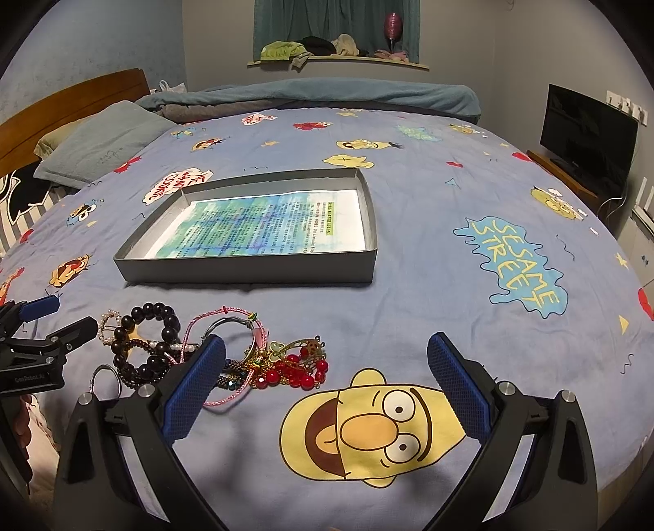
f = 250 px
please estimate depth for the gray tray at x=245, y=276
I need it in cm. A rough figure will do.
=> 22
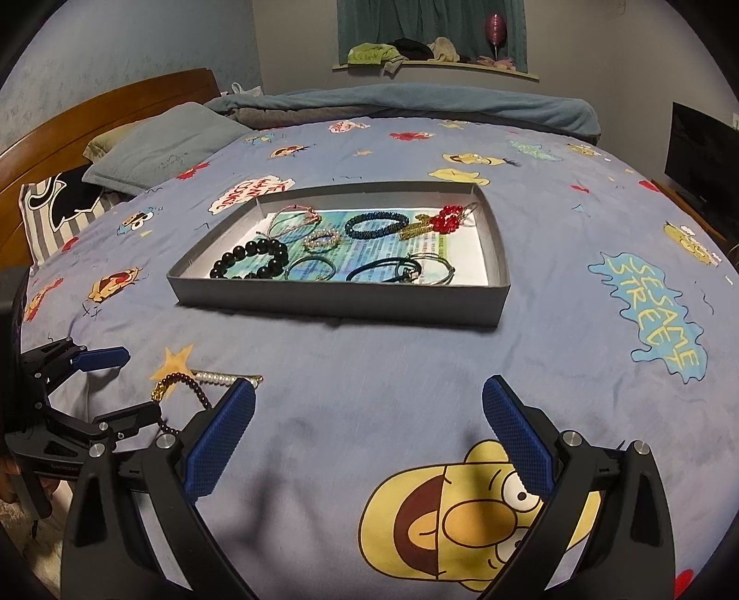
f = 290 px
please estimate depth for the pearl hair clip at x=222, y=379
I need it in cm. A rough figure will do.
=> 17
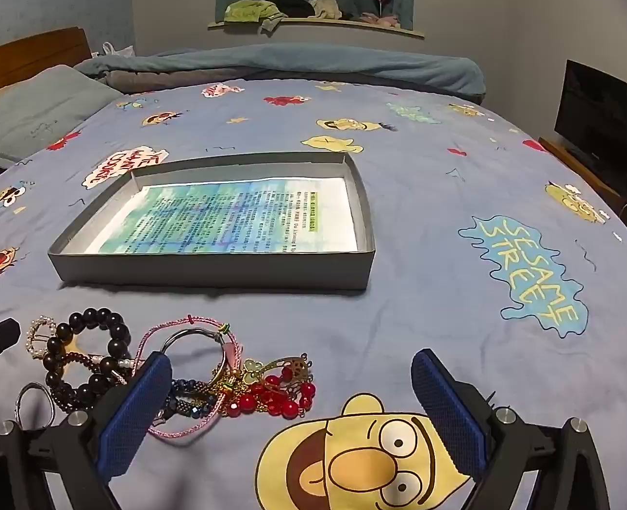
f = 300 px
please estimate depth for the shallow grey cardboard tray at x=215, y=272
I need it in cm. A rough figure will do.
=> 21
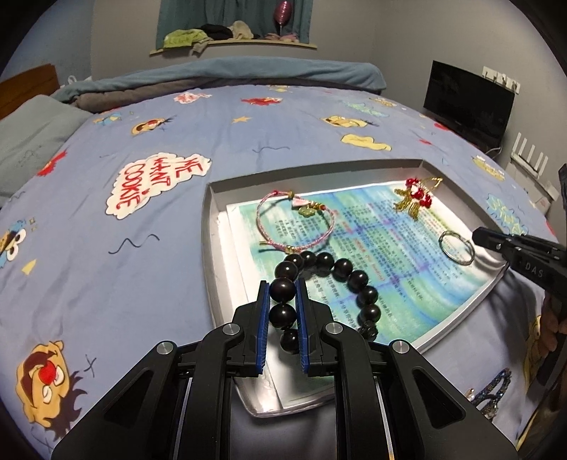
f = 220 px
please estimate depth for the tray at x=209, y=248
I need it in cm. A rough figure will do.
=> 15
